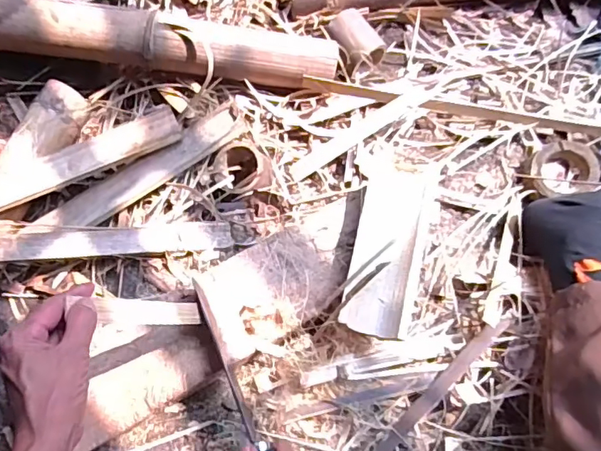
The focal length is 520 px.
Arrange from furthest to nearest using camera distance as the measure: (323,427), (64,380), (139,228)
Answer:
(139,228), (323,427), (64,380)

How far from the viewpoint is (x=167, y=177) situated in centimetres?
72.5

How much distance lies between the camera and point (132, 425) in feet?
1.979

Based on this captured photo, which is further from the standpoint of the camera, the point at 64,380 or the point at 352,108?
the point at 352,108

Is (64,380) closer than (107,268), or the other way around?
(64,380)

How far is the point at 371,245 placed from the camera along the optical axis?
62.0 cm

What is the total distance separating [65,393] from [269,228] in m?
0.391

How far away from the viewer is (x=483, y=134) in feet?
2.553

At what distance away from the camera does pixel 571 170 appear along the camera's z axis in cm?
75.8

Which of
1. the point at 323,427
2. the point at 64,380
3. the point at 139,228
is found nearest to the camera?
the point at 64,380

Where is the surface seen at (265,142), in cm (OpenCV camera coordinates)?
(-5.3, -12.3, 77.6)

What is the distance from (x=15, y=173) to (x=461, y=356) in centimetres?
62.1

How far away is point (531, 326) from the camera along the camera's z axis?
640mm

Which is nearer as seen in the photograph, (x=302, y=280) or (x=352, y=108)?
(x=302, y=280)

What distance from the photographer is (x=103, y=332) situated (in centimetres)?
61.1

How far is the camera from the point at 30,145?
69.8 centimetres

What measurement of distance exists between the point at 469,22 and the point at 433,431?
63.1 cm

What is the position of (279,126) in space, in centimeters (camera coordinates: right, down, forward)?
(-3.2, -14.8, 78.3)

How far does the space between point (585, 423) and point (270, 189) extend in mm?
454

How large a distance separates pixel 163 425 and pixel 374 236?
0.347 metres

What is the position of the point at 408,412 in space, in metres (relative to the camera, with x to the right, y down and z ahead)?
(0.131, 0.229, 0.634)

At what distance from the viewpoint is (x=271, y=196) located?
0.711 metres

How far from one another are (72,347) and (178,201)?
1.129ft
